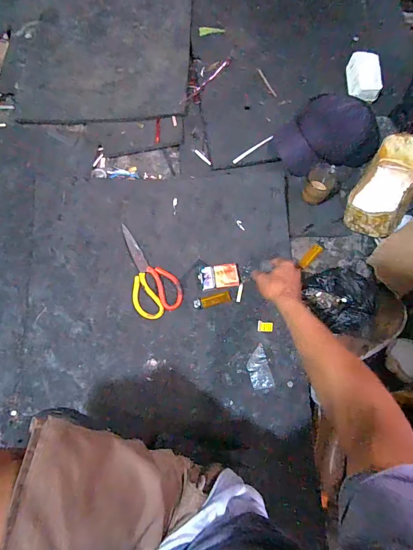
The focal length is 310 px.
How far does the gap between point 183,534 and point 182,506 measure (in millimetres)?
27

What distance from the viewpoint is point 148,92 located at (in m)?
0.800

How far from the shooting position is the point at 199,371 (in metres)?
0.680

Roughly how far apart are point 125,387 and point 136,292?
0.208 m

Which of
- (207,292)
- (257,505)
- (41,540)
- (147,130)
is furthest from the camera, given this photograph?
(147,130)

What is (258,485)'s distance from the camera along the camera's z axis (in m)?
0.584

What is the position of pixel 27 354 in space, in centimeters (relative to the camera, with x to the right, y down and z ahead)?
(-38.8, 17.4, 67.5)

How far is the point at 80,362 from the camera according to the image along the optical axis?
2.243ft

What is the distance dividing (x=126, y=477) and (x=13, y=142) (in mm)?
806

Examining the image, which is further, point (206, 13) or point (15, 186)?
point (206, 13)

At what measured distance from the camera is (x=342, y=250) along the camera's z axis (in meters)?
0.706

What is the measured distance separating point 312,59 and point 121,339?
85.9cm

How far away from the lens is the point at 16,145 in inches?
30.59

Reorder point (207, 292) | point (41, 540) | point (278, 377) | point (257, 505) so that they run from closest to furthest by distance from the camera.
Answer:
point (41, 540)
point (257, 505)
point (278, 377)
point (207, 292)

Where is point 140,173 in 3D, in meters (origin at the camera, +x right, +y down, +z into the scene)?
(-0.167, -0.257, 0.791)

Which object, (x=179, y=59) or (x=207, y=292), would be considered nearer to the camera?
(x=207, y=292)

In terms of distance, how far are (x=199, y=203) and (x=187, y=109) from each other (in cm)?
25.1

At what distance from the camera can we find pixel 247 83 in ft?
2.629

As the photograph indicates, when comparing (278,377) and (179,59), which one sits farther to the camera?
(179,59)

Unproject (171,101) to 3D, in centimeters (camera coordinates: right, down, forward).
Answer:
(-8.9, -44.4, 79.5)

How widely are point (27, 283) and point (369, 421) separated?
2.311 feet

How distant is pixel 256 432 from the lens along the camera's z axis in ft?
2.049

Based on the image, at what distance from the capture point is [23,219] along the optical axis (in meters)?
0.732
